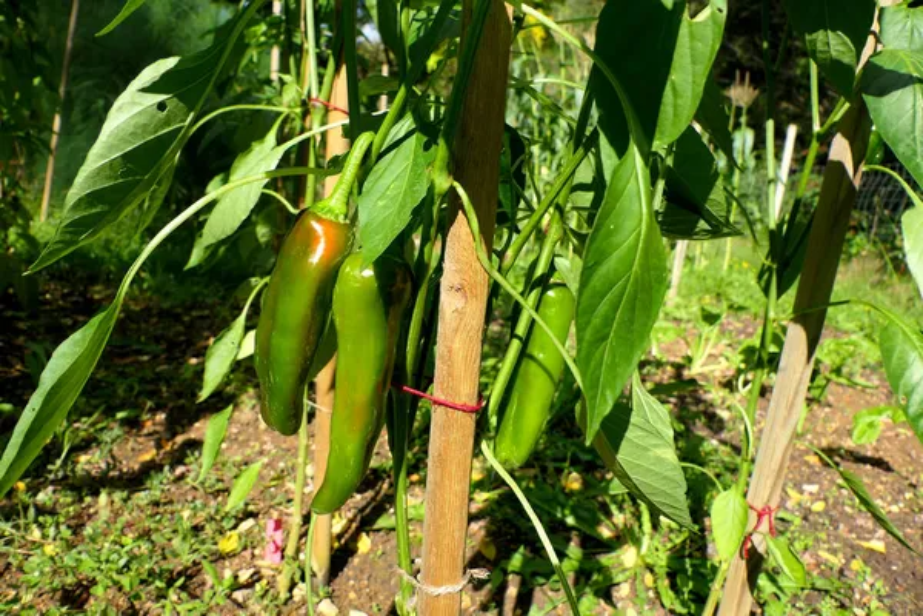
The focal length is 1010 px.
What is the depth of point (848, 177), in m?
0.621
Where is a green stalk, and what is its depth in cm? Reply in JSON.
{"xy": [509, 285], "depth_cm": 46.4}
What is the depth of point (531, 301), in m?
0.529
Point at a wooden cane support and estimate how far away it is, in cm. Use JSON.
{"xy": [802, 338], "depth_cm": 66.0}
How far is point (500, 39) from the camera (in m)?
0.471
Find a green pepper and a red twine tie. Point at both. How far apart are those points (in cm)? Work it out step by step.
Green pepper: pixel (303, 299), depth ~ 48.7 cm
Red twine tie: pixel (443, 402), depth ~ 51.2 cm
Gap across the image ~ 8.5 cm
Depth gap = 51.2 - 48.7 = 2.5 cm
Total distance = sqrt(gap across the image**2 + depth gap**2) = sqrt(8.5**2 + 2.5**2) = 8.9 cm
